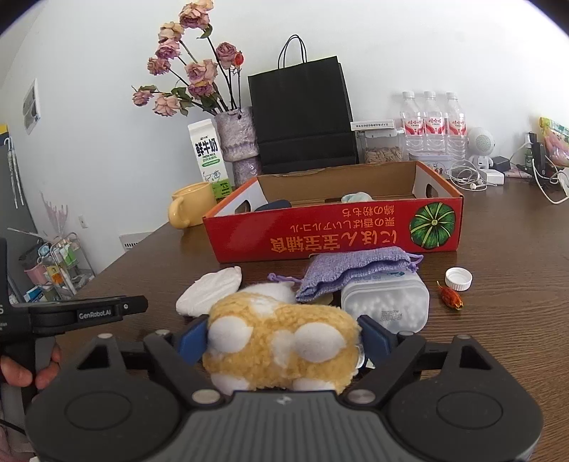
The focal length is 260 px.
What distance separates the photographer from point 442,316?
0.666 feet

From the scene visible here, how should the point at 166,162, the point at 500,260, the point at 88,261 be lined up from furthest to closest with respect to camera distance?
the point at 88,261
the point at 166,162
the point at 500,260

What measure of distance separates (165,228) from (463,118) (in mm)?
825

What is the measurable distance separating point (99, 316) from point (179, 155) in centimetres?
87.2

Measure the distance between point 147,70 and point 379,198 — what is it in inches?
38.28

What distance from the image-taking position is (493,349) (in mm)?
154

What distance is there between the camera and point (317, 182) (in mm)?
502

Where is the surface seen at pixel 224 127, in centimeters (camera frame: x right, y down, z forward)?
(-16.9, -35.8, 65.7)

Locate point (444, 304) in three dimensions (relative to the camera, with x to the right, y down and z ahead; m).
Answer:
(0.150, 0.045, 0.214)

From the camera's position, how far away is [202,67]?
50.2 cm

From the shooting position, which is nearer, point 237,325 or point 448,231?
point 237,325

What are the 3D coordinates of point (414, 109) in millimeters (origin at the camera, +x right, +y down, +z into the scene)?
(345, -392, 563)

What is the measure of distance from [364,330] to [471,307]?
15.8 centimetres

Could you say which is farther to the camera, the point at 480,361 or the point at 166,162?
the point at 166,162

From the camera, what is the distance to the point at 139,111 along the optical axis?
2.723ft

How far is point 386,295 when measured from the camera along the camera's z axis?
0.168 meters

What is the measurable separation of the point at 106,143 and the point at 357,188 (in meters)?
1.164

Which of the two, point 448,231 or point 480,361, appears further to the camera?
point 448,231

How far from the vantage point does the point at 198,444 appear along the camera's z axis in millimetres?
39

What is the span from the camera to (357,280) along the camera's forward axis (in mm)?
184

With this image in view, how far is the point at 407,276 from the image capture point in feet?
0.569

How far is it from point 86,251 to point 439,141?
78.69 inches

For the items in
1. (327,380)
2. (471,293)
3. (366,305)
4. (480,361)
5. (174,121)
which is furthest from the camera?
(174,121)
